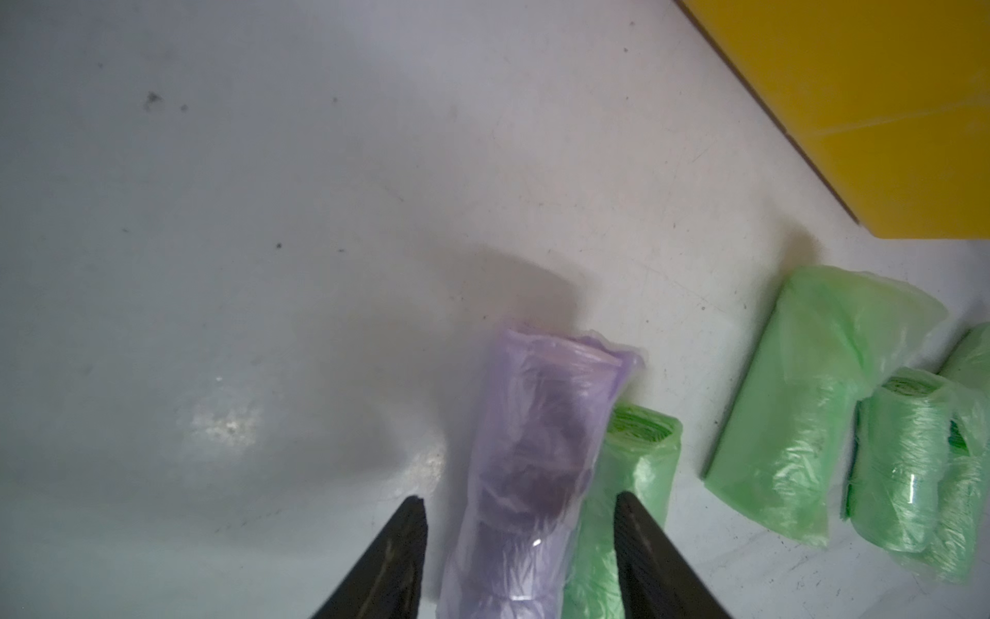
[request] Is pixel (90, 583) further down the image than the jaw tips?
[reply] Yes
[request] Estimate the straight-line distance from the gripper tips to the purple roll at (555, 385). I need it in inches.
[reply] About 1.3 inches
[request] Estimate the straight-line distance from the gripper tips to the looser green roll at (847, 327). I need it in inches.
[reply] About 6.0 inches
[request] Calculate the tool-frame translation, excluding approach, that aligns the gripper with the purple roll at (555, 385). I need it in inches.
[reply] Right by 0.5 inches; up by 1.1 inches
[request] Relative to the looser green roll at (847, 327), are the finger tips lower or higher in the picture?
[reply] Lower
